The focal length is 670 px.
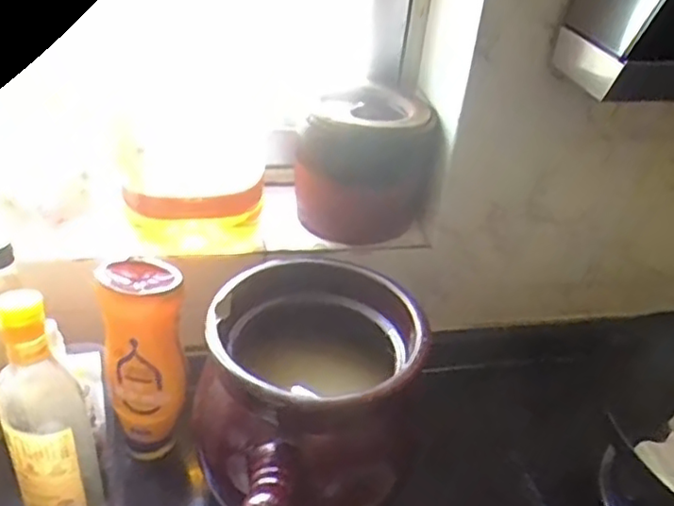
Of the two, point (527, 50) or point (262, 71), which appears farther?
point (262, 71)

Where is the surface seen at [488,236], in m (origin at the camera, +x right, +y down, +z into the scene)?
(0.188, -0.021, 0.830)

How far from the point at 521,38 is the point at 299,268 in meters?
0.325

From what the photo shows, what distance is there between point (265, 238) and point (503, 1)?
38.2 centimetres

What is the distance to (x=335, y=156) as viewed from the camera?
0.760 metres

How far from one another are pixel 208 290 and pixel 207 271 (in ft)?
0.070

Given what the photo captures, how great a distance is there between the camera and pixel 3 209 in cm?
72.8

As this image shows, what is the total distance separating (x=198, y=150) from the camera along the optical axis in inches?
35.16

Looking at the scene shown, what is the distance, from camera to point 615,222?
1.022m

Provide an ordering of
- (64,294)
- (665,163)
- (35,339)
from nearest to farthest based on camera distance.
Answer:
1. (35,339)
2. (64,294)
3. (665,163)

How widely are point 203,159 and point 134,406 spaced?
36.0 centimetres

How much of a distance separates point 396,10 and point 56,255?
0.486 m

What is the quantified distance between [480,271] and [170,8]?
515mm

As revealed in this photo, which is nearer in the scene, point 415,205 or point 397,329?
point 397,329

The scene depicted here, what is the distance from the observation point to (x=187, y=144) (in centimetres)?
89.3

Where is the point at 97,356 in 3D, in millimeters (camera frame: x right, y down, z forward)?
(-225, 97, 626)

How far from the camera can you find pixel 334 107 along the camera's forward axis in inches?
30.12

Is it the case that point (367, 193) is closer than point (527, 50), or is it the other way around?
point (527, 50)

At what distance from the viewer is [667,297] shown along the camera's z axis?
0.952 metres

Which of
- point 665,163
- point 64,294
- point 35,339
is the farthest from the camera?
point 665,163

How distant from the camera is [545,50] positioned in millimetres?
690

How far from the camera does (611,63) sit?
0.601m

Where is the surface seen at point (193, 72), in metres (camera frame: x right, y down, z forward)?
(-0.187, -0.235, 0.867)
